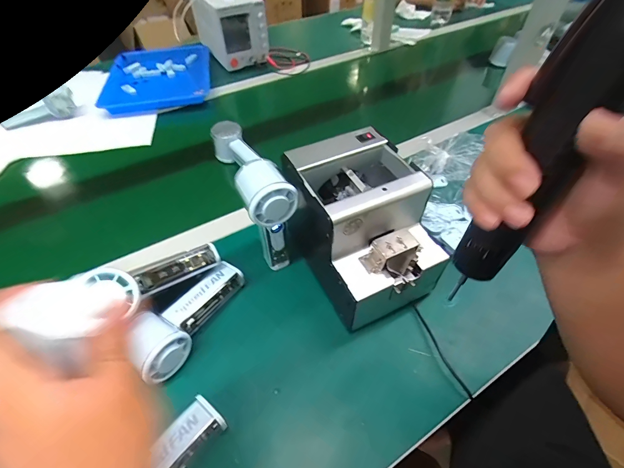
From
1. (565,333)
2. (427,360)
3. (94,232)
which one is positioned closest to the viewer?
(565,333)

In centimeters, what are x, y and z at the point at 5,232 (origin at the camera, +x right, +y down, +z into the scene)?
(-75.8, -0.3, 79.7)

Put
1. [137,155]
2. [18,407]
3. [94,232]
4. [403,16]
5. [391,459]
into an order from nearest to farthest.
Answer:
[18,407] < [391,459] < [137,155] < [94,232] < [403,16]

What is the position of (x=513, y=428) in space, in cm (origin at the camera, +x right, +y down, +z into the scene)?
(32.3, 31.2, 51.6)

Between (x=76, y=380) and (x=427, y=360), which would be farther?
(x=427, y=360)

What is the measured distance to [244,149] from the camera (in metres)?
0.568

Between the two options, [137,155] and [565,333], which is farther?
[137,155]

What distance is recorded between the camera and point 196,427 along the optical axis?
29.7cm

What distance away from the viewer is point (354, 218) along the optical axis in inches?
12.53

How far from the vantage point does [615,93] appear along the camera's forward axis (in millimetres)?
157

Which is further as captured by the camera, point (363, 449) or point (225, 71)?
point (225, 71)

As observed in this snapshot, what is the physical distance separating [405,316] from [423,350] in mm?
43

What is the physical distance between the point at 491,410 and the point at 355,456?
13.63 inches

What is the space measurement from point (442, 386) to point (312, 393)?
0.463 feet

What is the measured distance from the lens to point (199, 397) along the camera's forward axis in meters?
0.314

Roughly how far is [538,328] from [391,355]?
176mm

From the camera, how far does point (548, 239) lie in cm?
21.4

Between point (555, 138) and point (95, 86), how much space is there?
2.995 ft

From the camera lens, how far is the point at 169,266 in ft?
1.211

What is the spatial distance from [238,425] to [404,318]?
0.218 meters

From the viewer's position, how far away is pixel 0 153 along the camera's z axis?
629 mm

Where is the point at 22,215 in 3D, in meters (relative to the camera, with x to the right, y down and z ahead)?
(-0.707, -0.044, 0.786)

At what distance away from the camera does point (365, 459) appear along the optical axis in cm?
31.4
